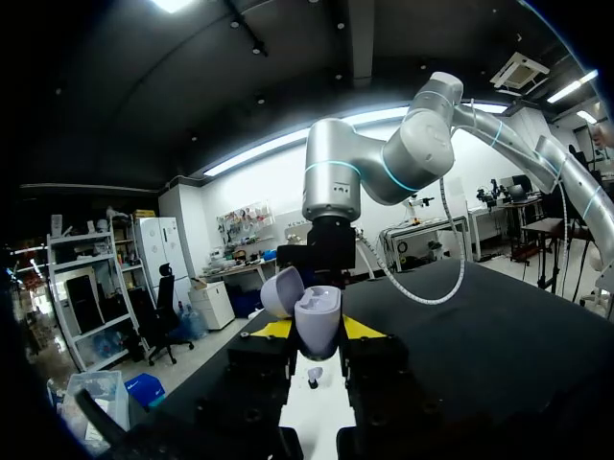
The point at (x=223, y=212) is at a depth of three hundred forty-nine centimetres.
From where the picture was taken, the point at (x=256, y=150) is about two hundred eighty-six centimetres away.
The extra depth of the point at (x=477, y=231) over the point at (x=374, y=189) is one hundred eighty-eight centimetres.
